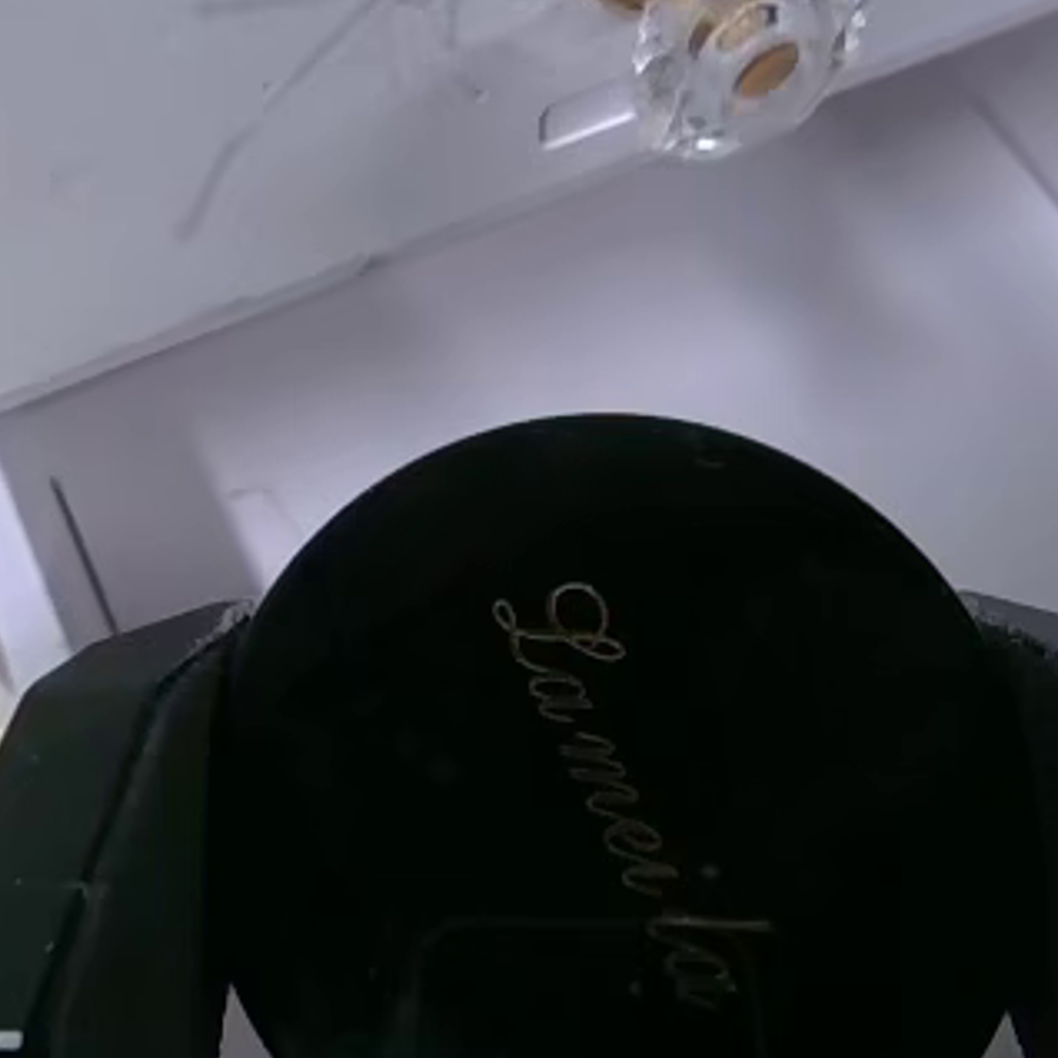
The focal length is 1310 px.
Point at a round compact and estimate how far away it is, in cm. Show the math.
Pixel: (627, 843)
Opposite edges: (218, 845), (1023, 821)
Size in the image = √((1023 - 218)² + (845 - 821)²) = 805 px
Real size ≈ 4.9 cm
Distance from the camera = focal length × real size / size in the image = 1310 × 4.9 / 805 = 8.0 cm
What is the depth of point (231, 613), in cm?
8.7
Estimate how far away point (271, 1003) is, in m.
0.078
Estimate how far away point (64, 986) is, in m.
0.056
